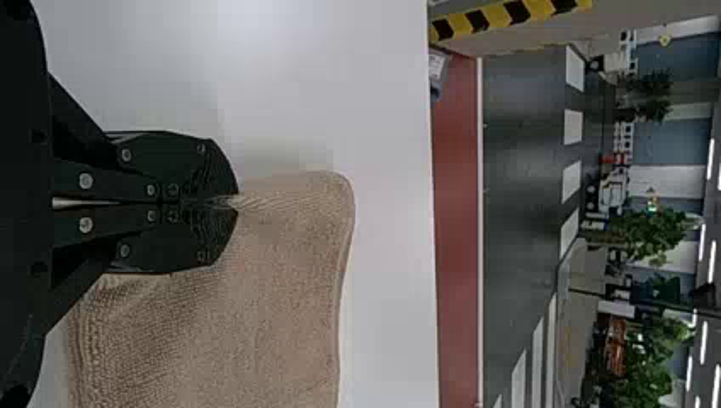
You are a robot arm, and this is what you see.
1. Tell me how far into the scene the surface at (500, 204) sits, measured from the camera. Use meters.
~3.46m
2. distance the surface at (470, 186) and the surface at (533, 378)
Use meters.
~3.45m
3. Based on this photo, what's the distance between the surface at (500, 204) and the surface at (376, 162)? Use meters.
~3.35m
